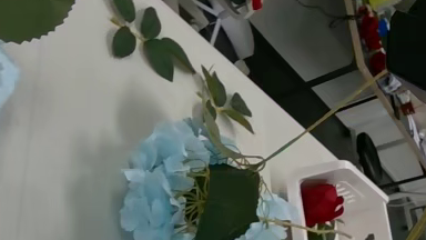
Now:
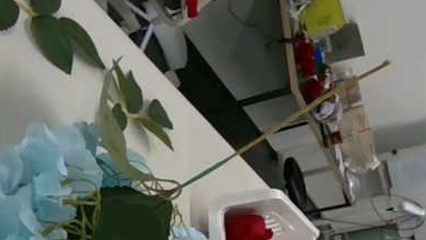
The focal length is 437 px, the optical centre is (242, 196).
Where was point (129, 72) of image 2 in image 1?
[213, 73]
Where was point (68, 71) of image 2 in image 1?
[170, 79]
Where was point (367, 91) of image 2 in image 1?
out of view
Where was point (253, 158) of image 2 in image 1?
[325, 135]
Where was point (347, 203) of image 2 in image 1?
[425, 174]
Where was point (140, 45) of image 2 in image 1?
[210, 39]
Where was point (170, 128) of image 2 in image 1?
[249, 115]
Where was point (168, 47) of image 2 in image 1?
[235, 38]
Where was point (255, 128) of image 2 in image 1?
[325, 106]
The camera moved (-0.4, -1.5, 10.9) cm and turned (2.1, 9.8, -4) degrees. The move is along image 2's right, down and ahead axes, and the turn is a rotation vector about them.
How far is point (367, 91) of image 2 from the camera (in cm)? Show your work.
Same point in image 1: out of view, so can't triangulate
Depth ≈ 317.6 cm
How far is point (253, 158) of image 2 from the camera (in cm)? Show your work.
Same point in image 1: (325, 135)
Lens distortion: small
Corrected for the turn = (325, 135) rotated by (-2.1, -9.8, 4) degrees = (253, 155)
Parallax in y = 155 - 158 = -3 px, too small to triangulate
Depth ≈ 347.1 cm
